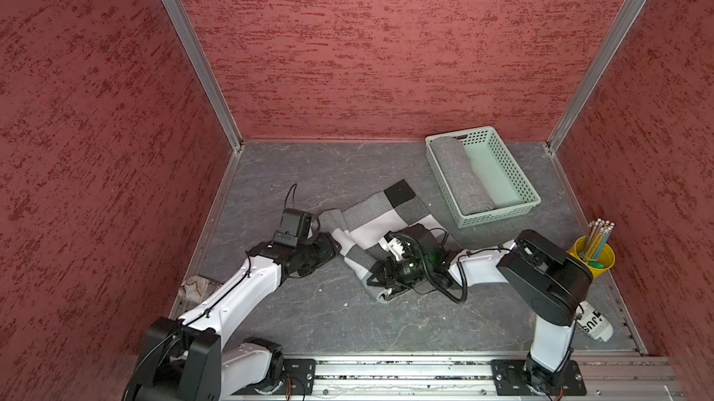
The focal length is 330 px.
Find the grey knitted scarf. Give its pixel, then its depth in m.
(452, 154), 1.088 m
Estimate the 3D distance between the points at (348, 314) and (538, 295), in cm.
50.9
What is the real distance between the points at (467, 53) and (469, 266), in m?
0.639
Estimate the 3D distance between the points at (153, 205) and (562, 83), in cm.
123.3
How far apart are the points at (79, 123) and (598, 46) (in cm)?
128.2
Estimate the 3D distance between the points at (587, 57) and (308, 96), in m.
0.880
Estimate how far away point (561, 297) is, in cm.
48.8
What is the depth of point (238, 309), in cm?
49.7
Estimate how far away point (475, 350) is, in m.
0.800
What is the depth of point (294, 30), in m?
0.930
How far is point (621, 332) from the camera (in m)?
0.826
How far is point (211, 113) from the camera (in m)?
1.106
